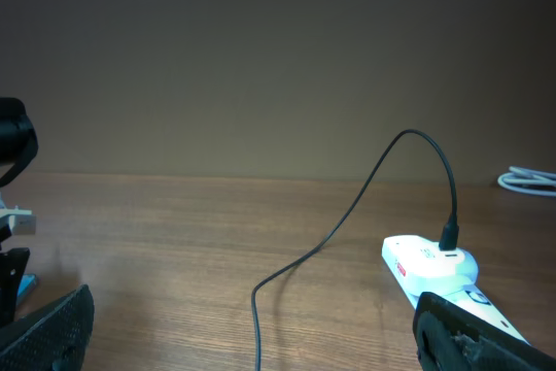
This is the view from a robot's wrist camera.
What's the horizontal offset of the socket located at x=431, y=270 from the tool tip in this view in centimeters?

16.2 centimeters right.

